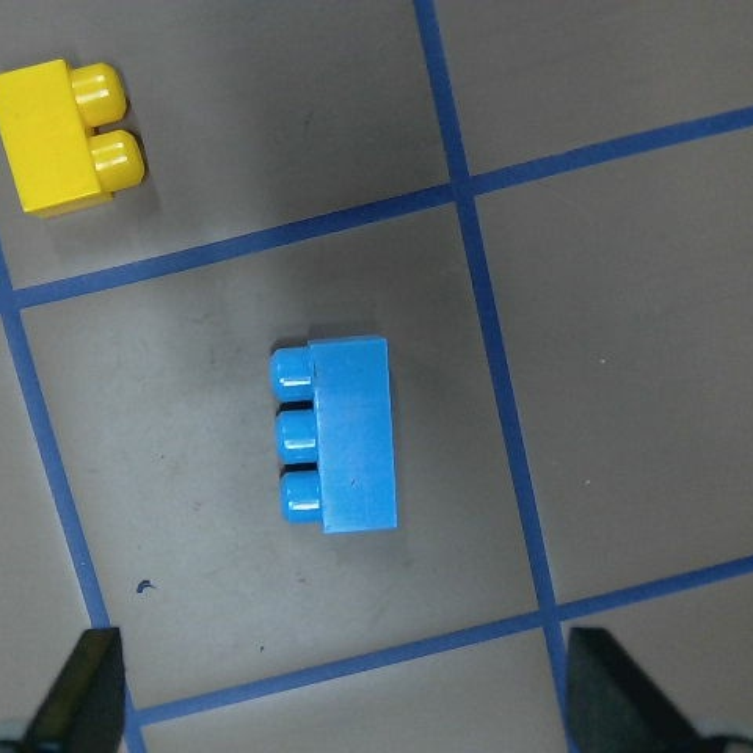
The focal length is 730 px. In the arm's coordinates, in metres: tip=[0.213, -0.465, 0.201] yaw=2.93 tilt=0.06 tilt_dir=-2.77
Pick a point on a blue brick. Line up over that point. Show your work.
Blue brick: at (342, 435)
Where the gripper would land: (300, 461)
Error right in the picture ≈ 0.021 m
Error up in the picture ≈ 0.014 m
Picture right, in the arm's axes = (cos(yaw), sin(yaw)) = (cos(2.93), sin(2.93)) = (-0.978, 0.210)
Picture up, in the arm's axes = (-sin(yaw), cos(yaw)) = (-0.210, -0.978)
Move = error right · picture right + error up · picture up = 0.021 · (-0.978, 0.210) + 0.014 · (-0.210, -0.978) = (-0.023, -0.009) m
Target = tip + move = (0.213, -0.465) + (-0.023, -0.009) = (0.190, -0.474) m
Length of the move = √((-0.023)² + (-0.009)²) = 0.025 m
Lined up to begin with (within 0.02 m)? 0.025 ≥ 0.02, so no
